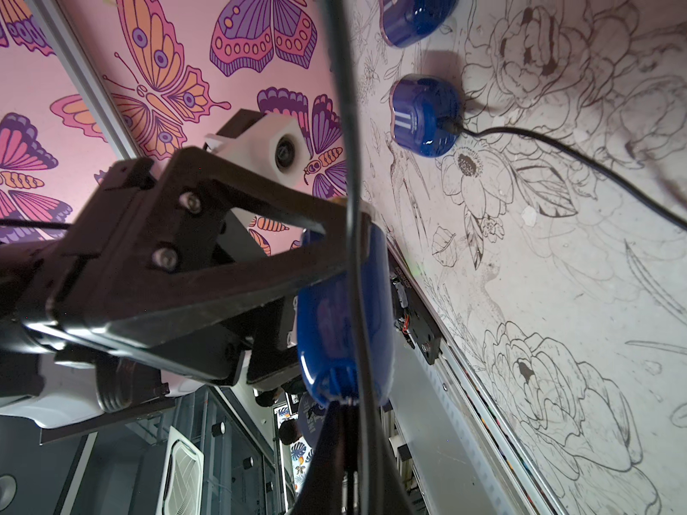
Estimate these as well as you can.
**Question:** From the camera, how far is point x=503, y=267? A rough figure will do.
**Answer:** 21 centimeters

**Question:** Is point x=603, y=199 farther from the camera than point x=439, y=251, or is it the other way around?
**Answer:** point x=439, y=251

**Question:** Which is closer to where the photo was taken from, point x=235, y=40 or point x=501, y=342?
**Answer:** point x=501, y=342

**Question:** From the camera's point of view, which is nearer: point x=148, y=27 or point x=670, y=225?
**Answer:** point x=670, y=225

